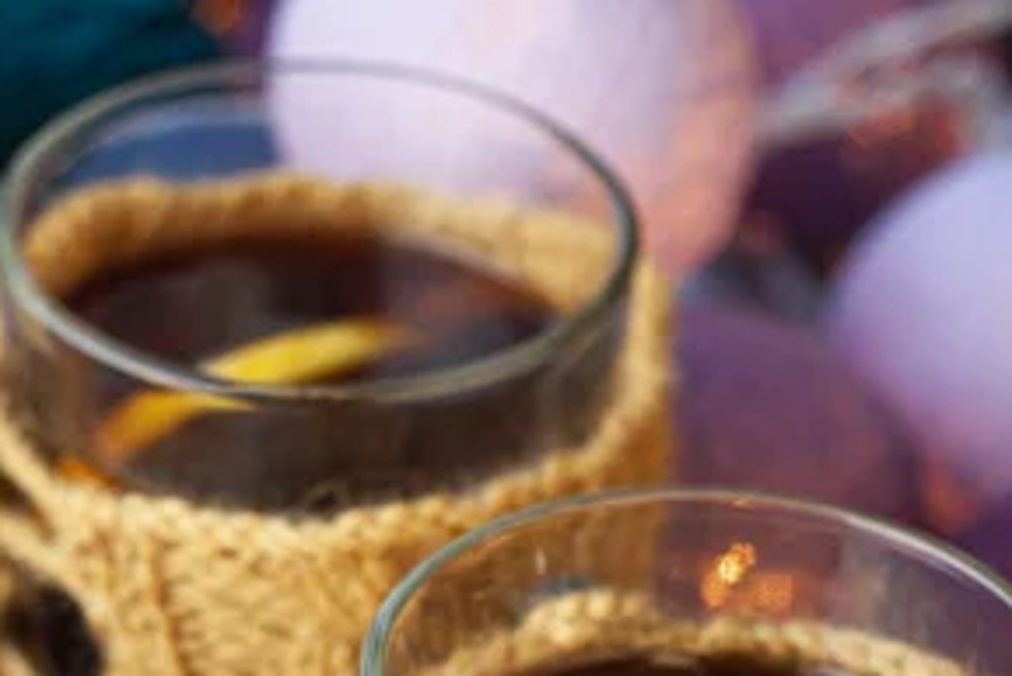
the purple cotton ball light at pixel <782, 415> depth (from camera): 23 inches
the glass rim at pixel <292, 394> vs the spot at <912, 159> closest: The glass rim at pixel <292, 394>
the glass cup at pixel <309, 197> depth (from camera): 21 inches
